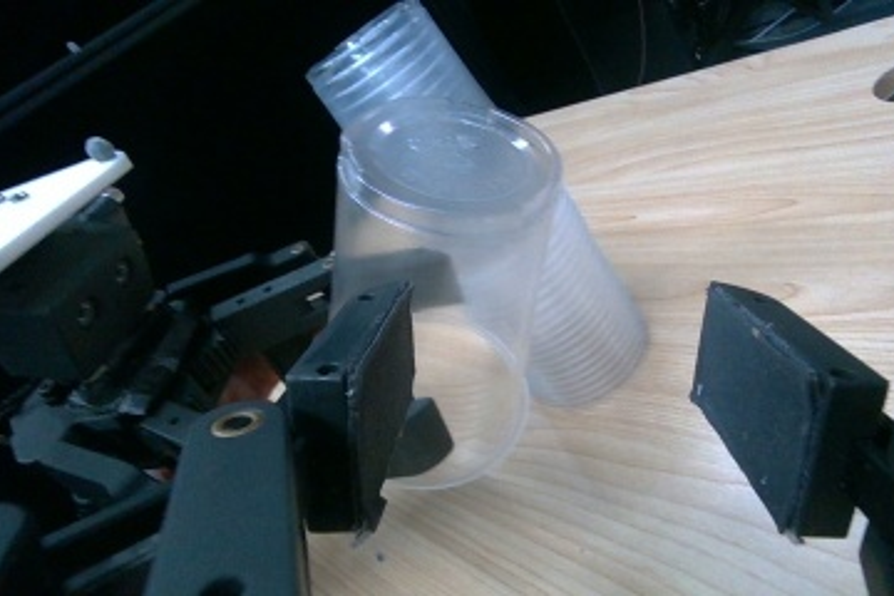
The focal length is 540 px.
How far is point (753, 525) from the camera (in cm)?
18.4
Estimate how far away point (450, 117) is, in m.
0.13
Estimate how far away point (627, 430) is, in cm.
24.0
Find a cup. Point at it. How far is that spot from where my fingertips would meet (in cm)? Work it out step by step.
Where the fingertips would meet: at (546, 328), depth ≈ 11.2 cm
Cup: at (448, 167), depth ≈ 12.4 cm
Ahead = object depth - fingertip depth = 12.4 - 11.2 = 1.2 cm
Right of the fingertips ≈ -2.1 cm
Down from the fingertips ≈ -3.6 cm
Distance = √(ahead² + right² + down²) = √(1.2² + (-2.1)² + (-3.6)²) = 4.3 cm
